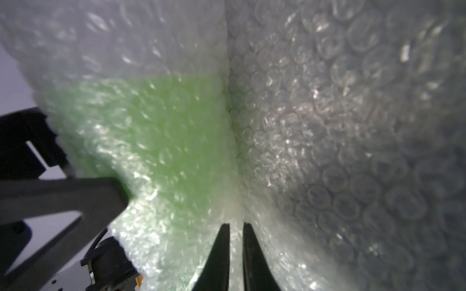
The gripper should point straight at the bubble wrap seen at [347, 88]. How far must it move in each in-plane direction? Report lengths in centimetres. Use a full sentence.
=> Pointing the fingers straight at the bubble wrap seen at [347, 88] calls for a shift of 3.9 centimeters to the right and 7.8 centimeters up.
